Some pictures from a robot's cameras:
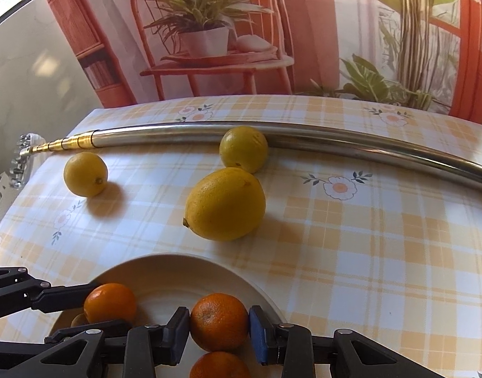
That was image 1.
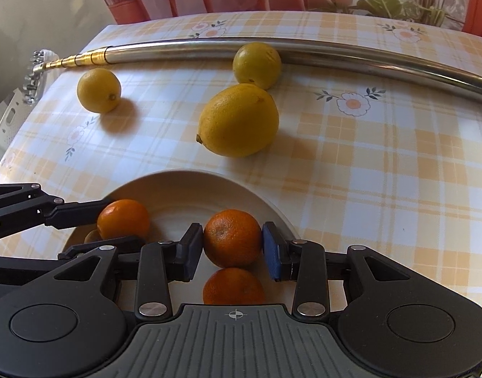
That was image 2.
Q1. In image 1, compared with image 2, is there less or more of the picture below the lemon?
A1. less

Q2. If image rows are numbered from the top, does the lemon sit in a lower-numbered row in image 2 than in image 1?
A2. yes

